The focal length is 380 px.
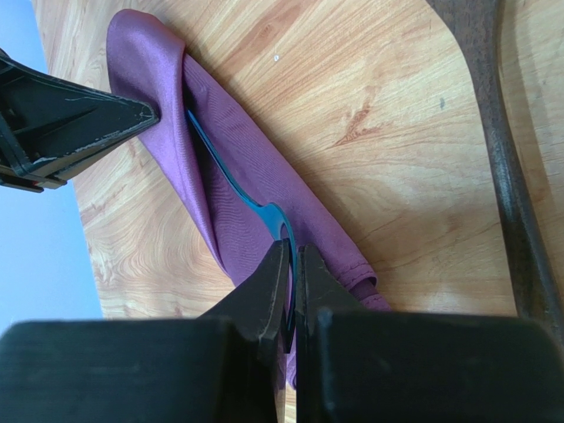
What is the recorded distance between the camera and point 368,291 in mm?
145

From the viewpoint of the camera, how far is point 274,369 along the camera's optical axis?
0.218 ft

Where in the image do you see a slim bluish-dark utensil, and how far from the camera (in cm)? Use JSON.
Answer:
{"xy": [230, 181], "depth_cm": 20.6}

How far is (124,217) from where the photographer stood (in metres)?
0.431

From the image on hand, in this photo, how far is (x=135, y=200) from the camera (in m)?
0.390

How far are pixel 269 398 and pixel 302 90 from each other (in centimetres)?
14.1

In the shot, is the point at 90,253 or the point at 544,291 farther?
the point at 90,253

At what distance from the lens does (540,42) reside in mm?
99

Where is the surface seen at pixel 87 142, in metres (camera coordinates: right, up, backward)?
(-0.124, 0.044, -0.243)

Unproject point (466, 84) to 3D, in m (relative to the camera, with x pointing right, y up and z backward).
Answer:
(0.058, 0.040, -0.116)

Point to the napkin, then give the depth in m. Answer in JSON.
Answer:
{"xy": [256, 176], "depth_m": 0.189}

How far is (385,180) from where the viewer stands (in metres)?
0.146

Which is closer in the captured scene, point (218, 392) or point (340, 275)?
point (218, 392)

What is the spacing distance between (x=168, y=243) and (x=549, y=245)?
294 millimetres

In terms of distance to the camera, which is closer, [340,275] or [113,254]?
[340,275]

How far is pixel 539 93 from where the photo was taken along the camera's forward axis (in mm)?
101

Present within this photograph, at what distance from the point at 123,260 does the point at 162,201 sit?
174 millimetres

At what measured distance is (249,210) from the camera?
0.662ft

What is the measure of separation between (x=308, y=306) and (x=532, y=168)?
76 millimetres
